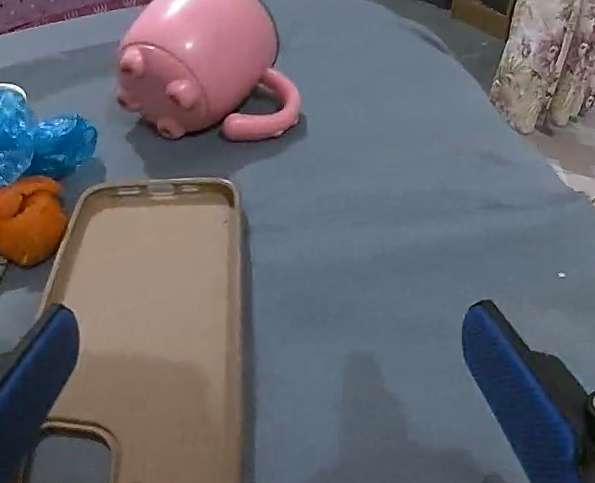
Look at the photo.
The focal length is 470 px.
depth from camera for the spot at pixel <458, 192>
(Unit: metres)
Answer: 0.222
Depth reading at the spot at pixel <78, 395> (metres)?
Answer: 0.141
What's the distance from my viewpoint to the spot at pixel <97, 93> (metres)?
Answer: 0.268
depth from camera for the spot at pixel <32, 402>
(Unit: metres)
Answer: 0.081
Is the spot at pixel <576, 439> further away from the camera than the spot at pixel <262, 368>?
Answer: No
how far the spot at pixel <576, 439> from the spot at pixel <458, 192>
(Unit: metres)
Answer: 0.171
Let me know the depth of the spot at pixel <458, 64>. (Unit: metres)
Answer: 0.321
